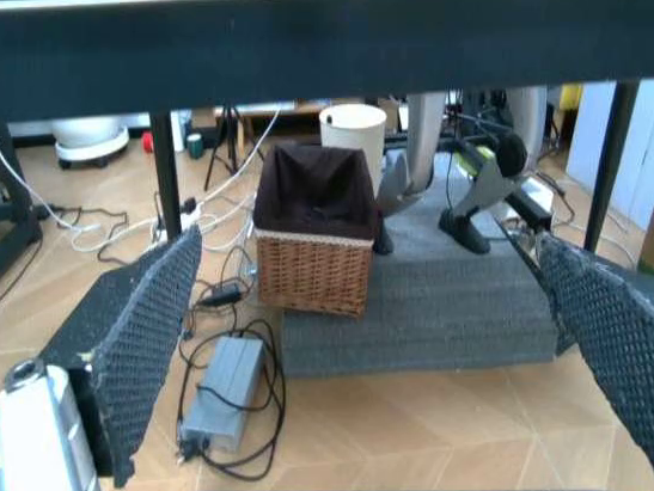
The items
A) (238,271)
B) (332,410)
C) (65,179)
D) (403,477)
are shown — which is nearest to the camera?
(403,477)

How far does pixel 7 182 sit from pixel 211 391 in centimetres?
120.1

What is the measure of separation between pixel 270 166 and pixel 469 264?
66.7cm

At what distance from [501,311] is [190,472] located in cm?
85.8

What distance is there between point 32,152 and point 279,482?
2510 mm

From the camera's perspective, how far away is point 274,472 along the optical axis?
2.904 ft

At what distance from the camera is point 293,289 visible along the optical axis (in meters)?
1.041

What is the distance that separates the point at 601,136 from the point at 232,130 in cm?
190.0

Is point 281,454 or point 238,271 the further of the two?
point 238,271

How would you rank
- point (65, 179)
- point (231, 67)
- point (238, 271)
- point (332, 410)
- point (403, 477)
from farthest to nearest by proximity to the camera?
point (65, 179) → point (238, 271) → point (332, 410) → point (403, 477) → point (231, 67)

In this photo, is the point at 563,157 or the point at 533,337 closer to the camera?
the point at 533,337

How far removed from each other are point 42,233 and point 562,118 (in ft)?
8.533

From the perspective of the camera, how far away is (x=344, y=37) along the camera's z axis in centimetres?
18.5

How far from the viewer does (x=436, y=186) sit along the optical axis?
5.360 ft

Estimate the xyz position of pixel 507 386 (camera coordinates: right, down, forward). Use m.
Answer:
(0.484, 0.281, 1.033)

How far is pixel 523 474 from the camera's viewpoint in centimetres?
86.1

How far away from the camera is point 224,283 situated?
1399 millimetres

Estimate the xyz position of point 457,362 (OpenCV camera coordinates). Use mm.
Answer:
(364, 242, 1077)

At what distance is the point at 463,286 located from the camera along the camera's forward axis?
1.151 metres

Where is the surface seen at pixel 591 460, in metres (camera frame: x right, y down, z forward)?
(0.604, 0.368, 0.880)

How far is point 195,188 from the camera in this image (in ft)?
6.511

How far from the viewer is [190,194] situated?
75.74 inches

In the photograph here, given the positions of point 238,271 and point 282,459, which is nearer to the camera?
point 282,459
